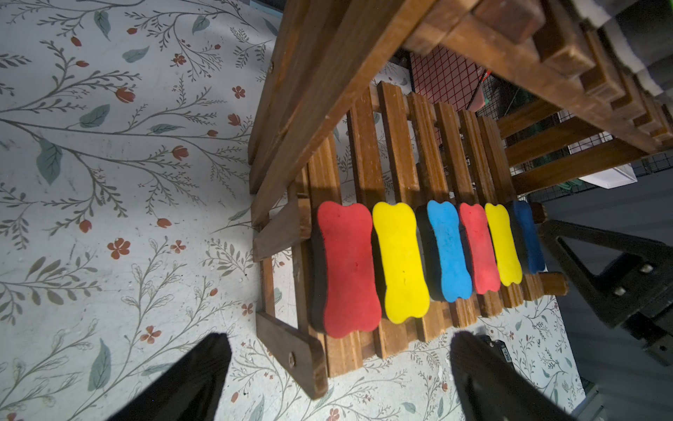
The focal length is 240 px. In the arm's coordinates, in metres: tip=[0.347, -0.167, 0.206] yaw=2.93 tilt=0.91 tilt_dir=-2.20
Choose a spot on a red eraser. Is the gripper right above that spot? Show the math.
Red eraser: pixel (351, 313)
Where the gripper would land: (305, 333)
Gap right in the picture ~ 0.021 m
Gap up in the picture ~ 0.009 m
Picture right, in the arm's axes = (cos(yaw), sin(yaw)) = (cos(2.93), sin(2.93)) = (-0.978, 0.210)
Picture up, in the arm's axes = (-sin(yaw), cos(yaw)) = (-0.210, -0.978)
Move = gap right * picture right + gap up * picture up = 0.021 * (-0.978, 0.210) + 0.009 * (-0.210, -0.978) = (-0.022, -0.004) m
Target = tip + move = (0.347, -0.167) + (-0.022, -0.004) = (0.325, -0.171) m
Distance to move = sqrt((-0.022)**2 + (-0.004)**2) = 0.022 m
Lined up (within 0.02 m)? 0.022 >= 0.02, so no
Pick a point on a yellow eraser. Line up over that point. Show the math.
Yellow eraser: pixel (407, 295)
Where the gripper would land: (305, 333)
Gap right in the picture ~ 0.063 m
Gap up in the picture ~ 0.018 m
Picture right, in the arm's axes = (cos(yaw), sin(yaw)) = (cos(2.93), sin(2.93)) = (-0.978, 0.210)
Picture up, in the arm's axes = (-sin(yaw), cos(yaw)) = (-0.210, -0.978)
Move = gap right * picture right + gap up * picture up = 0.063 * (-0.978, 0.210) + 0.018 * (-0.210, -0.978) = (-0.065, -0.004) m
Target = tip + move = (0.347, -0.167) + (-0.065, -0.004) = (0.282, -0.171) m
Distance to move = sqrt((-0.065)**2 + (-0.004)**2) = 0.065 m
Lined up before the move (within 0.02 m)? 0.065 >= 0.02, so no
